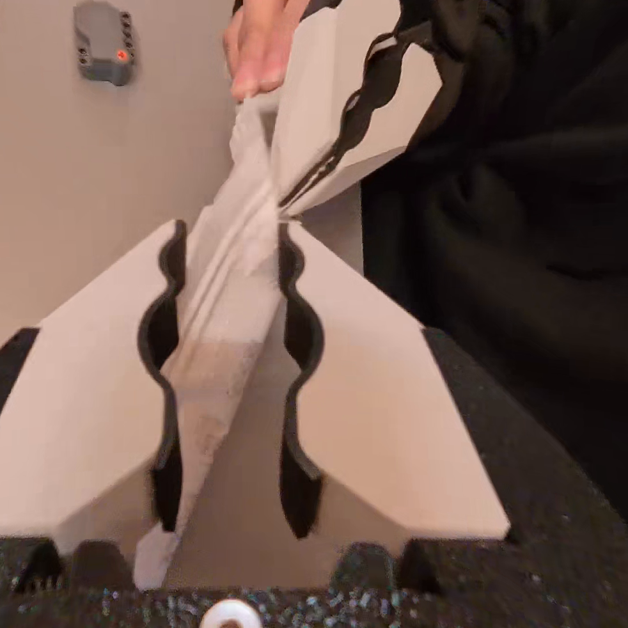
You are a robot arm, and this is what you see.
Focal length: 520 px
Input: I need to know if pixel x=77, y=407 is closer than 4 cm to the camera. Return JSON.
Output: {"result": false}
Input: How far does pixel x=475, y=384 lie from the point of view of this shot, in centimetres? Return JSON.
Output: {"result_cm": 9.1}
Input: quick check: pixel x=204, y=276 or pixel x=514, y=463 closer to cam? Return JSON.
Output: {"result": "pixel x=514, y=463"}
Input: Camera-to-pixel x=290, y=458 range, in centimetres? Return JSON.
Output: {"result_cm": 7.7}
